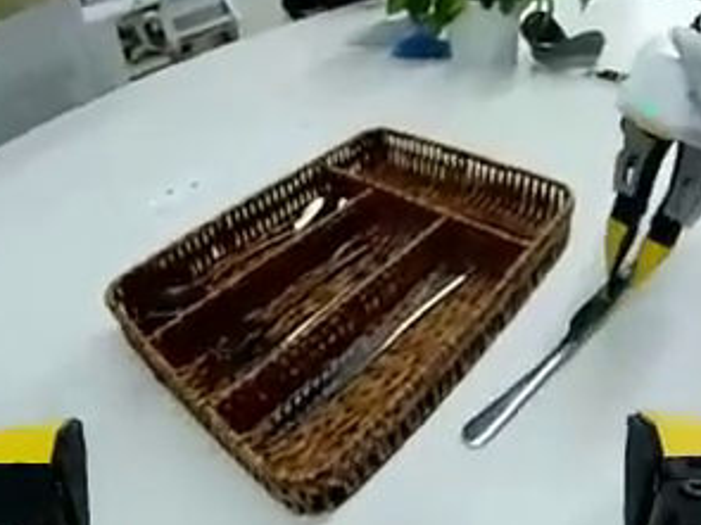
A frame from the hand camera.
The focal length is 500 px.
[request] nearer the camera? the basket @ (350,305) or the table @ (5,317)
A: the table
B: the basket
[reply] B
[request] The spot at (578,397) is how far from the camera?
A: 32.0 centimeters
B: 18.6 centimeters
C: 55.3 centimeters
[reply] A
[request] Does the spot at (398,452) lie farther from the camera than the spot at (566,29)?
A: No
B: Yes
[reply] A
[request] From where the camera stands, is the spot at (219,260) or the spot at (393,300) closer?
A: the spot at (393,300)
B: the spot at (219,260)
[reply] A
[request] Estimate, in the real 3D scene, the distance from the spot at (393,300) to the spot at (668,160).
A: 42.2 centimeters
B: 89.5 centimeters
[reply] A
